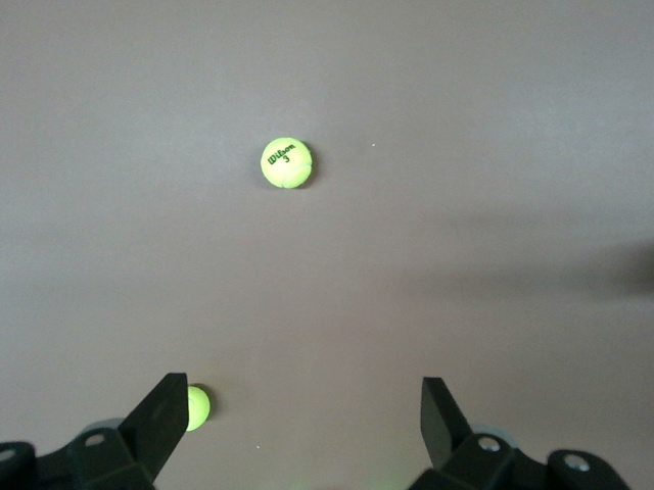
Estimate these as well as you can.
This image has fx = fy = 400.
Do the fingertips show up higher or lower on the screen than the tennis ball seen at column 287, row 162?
lower

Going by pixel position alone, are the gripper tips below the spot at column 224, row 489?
no

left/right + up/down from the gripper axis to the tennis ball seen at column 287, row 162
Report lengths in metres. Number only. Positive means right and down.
-0.046, -0.144

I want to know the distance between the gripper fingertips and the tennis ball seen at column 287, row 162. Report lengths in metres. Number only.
0.400

